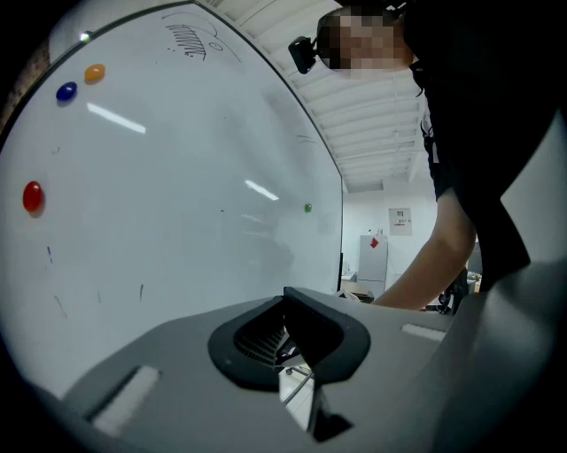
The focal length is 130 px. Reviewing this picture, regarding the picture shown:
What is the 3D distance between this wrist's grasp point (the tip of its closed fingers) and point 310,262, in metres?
0.371

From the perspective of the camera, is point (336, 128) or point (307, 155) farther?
point (336, 128)

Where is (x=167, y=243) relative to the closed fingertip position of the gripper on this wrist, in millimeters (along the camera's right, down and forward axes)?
(-149, -30, 23)

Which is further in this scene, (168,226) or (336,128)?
(336,128)

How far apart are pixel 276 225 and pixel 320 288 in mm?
414

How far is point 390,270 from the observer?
87.20 inches

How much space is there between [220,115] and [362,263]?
284.3cm

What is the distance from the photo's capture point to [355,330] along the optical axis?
0.142ft

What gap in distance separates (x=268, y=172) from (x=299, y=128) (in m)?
0.276

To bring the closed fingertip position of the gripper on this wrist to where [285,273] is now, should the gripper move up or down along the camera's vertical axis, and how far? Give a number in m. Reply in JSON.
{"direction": "down", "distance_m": 0.074}

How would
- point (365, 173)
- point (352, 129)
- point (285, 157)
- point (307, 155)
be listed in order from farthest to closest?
point (365, 173)
point (352, 129)
point (307, 155)
point (285, 157)

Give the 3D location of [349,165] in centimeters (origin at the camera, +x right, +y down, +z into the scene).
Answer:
(133.3, -120.2, 243.4)

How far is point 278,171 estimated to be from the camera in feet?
1.044

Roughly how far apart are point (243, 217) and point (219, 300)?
5.70 inches

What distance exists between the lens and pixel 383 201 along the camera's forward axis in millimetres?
2522

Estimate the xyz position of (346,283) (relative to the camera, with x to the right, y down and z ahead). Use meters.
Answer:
(1.042, 0.975, 1.994)

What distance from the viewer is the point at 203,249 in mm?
171

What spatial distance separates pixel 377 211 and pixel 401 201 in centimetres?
58.0

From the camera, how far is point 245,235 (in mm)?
234

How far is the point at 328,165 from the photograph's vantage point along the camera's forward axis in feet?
2.235

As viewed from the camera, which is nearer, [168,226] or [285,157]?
[168,226]

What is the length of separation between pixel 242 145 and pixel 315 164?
1.251 ft

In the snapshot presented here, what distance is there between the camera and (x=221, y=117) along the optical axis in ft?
0.611

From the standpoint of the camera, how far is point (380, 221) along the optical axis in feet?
8.167

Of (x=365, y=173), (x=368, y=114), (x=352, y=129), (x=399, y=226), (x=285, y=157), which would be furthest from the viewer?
(x=365, y=173)

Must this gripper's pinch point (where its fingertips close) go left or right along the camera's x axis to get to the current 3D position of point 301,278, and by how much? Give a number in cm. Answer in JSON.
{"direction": "right", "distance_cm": 4.9}

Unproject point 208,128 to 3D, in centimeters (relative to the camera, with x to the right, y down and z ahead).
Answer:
(-12.0, -15.4, 17.0)
